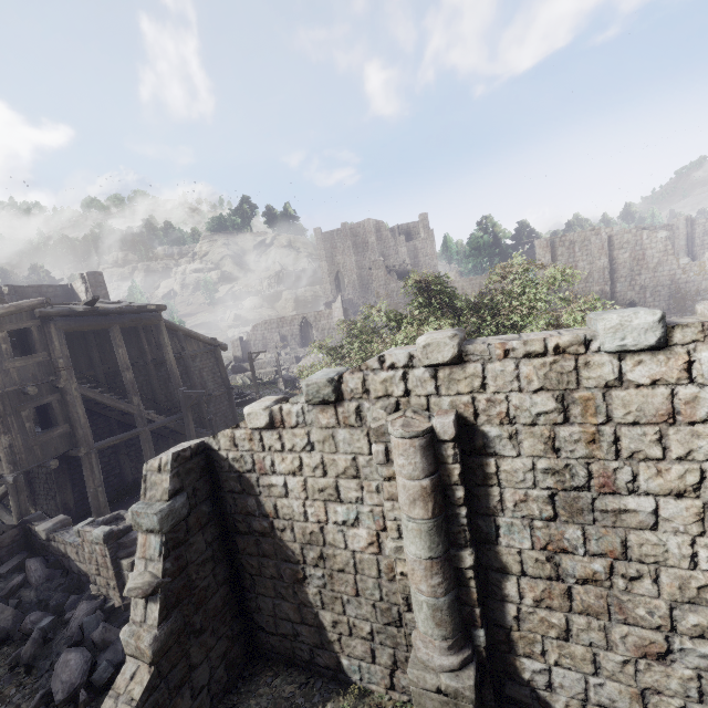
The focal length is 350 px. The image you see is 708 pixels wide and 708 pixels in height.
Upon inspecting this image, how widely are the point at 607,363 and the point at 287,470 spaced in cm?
547

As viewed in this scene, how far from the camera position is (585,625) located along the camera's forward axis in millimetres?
5070

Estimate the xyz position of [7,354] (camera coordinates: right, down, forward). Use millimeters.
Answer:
(-12062, 19, 12312)

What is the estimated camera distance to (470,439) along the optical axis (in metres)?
5.27

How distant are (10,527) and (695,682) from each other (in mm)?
17108

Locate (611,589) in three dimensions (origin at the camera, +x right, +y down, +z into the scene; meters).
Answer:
(3.52, 3.22, 4.85)

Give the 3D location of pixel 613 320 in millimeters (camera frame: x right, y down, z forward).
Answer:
(3109, -404, 4242)

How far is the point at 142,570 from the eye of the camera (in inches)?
258

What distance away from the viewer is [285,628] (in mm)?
7590

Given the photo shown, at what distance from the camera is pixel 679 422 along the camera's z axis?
4.23 metres

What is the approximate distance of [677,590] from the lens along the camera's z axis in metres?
4.52

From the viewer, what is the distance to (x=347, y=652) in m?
7.00

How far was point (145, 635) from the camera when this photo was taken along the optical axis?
20.2 ft

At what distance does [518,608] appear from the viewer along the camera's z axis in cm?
544

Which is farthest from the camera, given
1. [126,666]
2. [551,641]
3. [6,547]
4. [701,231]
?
[701,231]

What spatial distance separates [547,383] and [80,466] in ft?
61.6

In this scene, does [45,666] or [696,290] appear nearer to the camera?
[45,666]

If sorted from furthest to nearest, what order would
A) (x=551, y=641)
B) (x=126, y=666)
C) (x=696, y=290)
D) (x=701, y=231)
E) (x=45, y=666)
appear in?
(x=701, y=231) → (x=696, y=290) → (x=45, y=666) → (x=126, y=666) → (x=551, y=641)

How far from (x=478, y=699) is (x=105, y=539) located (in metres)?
9.26

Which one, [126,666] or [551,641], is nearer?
[551,641]

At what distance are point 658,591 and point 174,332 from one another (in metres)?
22.0

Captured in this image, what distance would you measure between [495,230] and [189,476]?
271 ft

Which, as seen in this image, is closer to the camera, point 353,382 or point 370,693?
point 353,382
